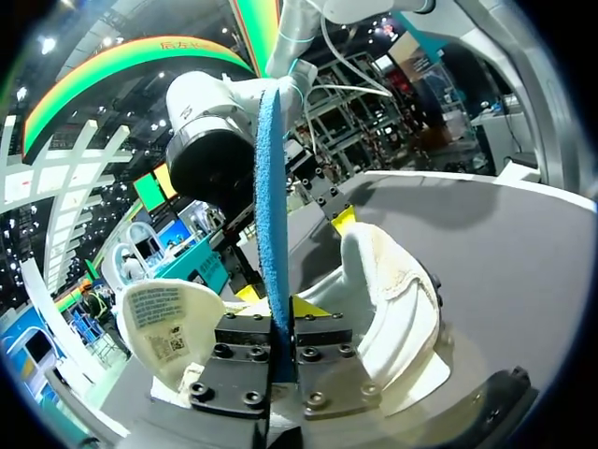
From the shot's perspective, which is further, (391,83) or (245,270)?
(391,83)

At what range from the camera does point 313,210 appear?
733 mm

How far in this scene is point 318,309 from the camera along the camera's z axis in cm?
9.3

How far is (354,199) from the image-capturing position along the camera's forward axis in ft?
1.858

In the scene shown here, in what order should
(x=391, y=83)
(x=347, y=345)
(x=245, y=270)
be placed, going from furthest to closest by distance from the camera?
(x=391, y=83)
(x=245, y=270)
(x=347, y=345)

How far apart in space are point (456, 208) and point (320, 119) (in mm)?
2238

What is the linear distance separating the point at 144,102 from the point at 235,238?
5811 mm

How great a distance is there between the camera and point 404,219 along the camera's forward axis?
0.988ft

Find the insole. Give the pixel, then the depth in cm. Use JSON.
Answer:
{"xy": [269, 206], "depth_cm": 7.6}

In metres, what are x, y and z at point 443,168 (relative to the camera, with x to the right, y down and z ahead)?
(1.902, -0.694, 1.887)

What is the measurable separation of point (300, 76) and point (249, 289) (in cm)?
57.4

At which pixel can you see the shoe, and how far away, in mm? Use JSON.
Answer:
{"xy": [397, 299], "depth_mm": 75}

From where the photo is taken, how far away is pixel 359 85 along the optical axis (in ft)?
6.259

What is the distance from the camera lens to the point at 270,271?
79 mm

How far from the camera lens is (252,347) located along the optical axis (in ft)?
0.223

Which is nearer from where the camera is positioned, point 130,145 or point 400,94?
point 400,94

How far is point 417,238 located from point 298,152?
0.662 ft

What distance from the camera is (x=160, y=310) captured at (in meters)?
0.083

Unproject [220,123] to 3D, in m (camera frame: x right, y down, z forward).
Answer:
(-0.054, -0.075, 0.128)
